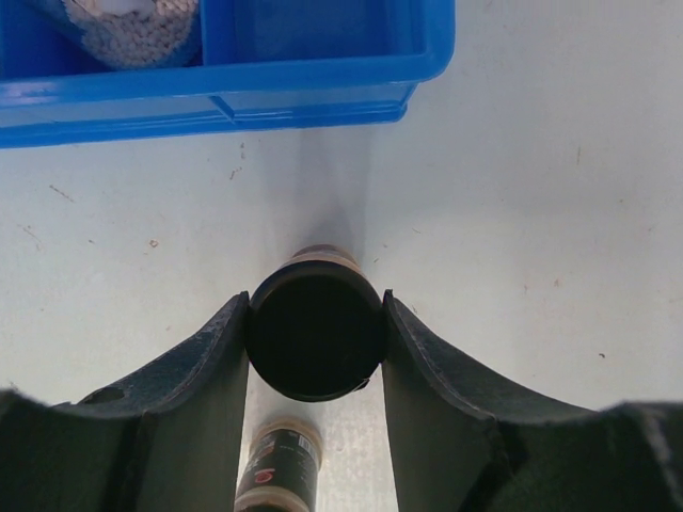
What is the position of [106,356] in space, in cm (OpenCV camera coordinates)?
(-13.1, 5.6, 24.9)

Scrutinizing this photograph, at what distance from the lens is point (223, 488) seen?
9.8cm

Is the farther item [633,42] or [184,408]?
[633,42]

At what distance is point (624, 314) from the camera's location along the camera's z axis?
0.247m

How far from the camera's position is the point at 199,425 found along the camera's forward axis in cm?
7.8

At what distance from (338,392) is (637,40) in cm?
23.7

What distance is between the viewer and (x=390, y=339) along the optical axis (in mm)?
127

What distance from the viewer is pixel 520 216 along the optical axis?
0.799ft

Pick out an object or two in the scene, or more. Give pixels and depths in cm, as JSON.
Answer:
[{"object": "tray", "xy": [186, 91], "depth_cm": 15.6}, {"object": "vial", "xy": [315, 336], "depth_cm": 12.8}]

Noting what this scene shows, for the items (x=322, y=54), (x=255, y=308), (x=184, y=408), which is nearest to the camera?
(x=184, y=408)

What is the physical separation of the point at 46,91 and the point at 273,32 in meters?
0.119

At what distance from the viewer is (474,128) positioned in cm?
24.0

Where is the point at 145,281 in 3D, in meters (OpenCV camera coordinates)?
(-0.107, 0.014, 0.246)

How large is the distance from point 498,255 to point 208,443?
196mm

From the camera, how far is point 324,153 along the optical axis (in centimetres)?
24.1

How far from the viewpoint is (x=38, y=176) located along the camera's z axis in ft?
0.792

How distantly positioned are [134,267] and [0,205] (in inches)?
3.24
